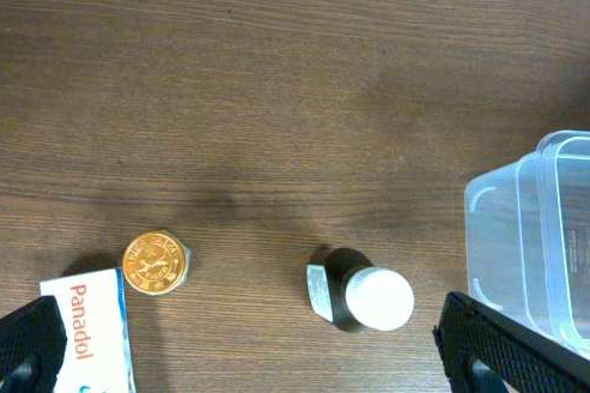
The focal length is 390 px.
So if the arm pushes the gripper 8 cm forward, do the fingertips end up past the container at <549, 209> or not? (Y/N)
N

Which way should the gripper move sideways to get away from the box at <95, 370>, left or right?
Right

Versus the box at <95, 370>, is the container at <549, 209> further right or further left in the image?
Right

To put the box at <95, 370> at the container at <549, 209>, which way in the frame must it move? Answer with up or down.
Up

